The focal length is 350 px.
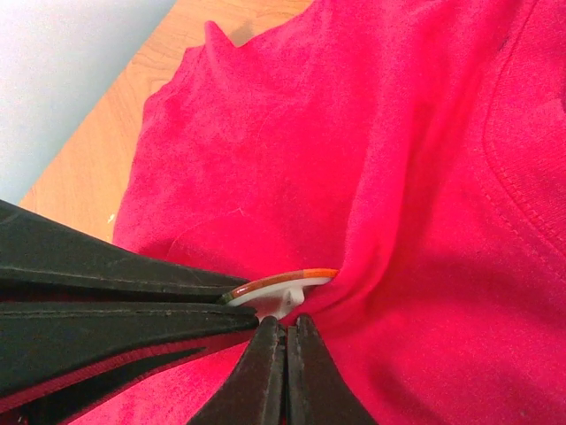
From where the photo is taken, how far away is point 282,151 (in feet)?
0.505

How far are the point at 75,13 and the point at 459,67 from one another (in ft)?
1.535

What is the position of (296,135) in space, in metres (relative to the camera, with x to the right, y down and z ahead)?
(0.006, -0.033, 0.154)

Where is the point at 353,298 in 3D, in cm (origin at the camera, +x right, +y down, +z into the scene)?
(2.1, 2.7, 10.5)

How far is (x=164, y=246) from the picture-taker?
173 mm

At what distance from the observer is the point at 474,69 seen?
116mm

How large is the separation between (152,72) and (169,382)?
294mm

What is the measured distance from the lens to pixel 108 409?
0.160 meters

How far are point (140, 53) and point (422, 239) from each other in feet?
1.289

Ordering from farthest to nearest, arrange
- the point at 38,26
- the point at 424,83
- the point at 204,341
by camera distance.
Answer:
1. the point at 38,26
2. the point at 424,83
3. the point at 204,341

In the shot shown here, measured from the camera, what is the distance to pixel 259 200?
153mm

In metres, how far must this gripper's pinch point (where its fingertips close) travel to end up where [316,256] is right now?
0.037

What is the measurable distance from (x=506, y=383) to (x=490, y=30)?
0.364ft

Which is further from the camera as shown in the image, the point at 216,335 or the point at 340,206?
the point at 340,206

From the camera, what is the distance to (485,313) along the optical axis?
0.291 feet

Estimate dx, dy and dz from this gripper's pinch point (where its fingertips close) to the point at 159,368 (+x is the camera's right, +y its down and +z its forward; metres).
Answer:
(-0.036, 0.012, 0.000)

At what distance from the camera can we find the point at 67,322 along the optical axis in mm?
69

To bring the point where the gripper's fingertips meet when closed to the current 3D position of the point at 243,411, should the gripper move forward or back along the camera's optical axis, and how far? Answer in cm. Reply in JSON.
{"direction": "back", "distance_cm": 4.3}

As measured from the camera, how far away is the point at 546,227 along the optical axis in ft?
0.280

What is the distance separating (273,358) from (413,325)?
0.047 meters

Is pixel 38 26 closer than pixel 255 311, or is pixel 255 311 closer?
pixel 255 311

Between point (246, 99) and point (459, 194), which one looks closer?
point (459, 194)

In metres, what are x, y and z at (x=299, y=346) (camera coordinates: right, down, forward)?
(0.004, 0.029, 0.074)

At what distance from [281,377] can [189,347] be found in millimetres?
30

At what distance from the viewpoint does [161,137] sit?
232 mm

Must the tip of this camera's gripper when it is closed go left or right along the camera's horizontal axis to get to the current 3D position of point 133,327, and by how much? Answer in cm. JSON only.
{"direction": "left", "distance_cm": 3.5}

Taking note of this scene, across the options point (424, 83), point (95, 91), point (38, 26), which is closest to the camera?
point (424, 83)
